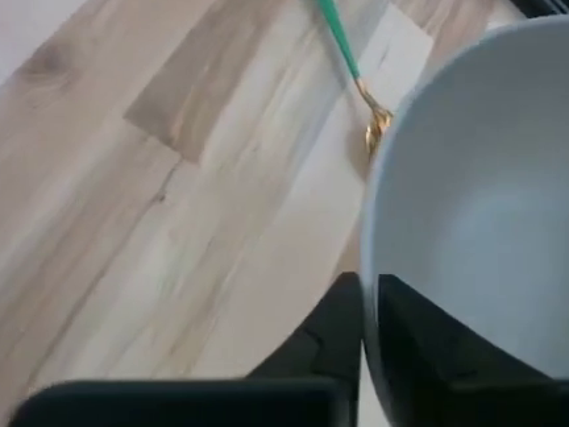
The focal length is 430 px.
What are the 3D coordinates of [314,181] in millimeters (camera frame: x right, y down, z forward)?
(17, -18, 243)

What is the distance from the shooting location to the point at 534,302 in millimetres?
138

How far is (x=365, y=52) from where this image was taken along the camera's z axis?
0.279m

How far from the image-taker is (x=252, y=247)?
0.221m

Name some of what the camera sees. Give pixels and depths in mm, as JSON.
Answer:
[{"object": "green-handled spoon", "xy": [341, 38], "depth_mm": 266}]

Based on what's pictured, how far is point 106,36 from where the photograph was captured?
0.708ft

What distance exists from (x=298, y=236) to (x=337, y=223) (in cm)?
2.6

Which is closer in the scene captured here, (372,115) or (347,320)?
(347,320)

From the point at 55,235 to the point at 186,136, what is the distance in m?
0.073

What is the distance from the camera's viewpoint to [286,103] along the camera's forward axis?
0.247 metres

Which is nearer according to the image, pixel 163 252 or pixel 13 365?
pixel 13 365

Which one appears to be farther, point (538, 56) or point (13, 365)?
point (13, 365)

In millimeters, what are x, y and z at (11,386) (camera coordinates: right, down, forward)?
(-103, 66, 172)

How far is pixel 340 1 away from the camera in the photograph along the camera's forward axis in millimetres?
280

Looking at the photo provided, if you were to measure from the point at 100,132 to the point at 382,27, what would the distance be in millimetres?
195

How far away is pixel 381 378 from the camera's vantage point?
0.090 metres

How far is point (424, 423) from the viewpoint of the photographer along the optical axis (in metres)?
0.066

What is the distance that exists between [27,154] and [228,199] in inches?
3.43
